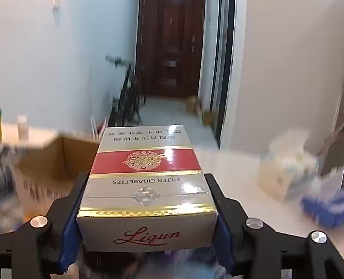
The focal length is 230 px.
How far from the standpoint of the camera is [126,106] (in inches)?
95.32

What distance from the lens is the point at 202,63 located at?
3961 mm

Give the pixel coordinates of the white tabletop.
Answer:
(240,198)

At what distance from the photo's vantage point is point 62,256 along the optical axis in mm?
67

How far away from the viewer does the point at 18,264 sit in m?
0.054

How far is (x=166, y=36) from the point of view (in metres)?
3.878

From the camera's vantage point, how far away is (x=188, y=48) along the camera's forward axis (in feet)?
12.959

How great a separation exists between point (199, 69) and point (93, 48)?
2.471 m

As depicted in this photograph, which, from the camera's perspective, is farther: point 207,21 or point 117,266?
point 207,21

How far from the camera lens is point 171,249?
97 millimetres

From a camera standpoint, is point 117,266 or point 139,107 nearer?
point 117,266

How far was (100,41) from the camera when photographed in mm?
2111

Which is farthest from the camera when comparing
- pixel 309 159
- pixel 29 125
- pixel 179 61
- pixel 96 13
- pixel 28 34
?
pixel 179 61

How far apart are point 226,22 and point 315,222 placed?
8.398 feet

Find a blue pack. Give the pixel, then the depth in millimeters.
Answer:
(331, 206), 356 millimeters

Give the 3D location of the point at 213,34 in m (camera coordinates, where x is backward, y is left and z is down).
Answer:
(-3.210, -0.645, -1.555)

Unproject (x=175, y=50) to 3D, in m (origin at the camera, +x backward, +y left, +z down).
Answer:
(-3.968, -0.095, -1.586)

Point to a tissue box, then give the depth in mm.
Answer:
[285,176], 427 mm

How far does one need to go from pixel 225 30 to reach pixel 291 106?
1.461 meters

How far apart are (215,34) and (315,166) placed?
3.053 metres
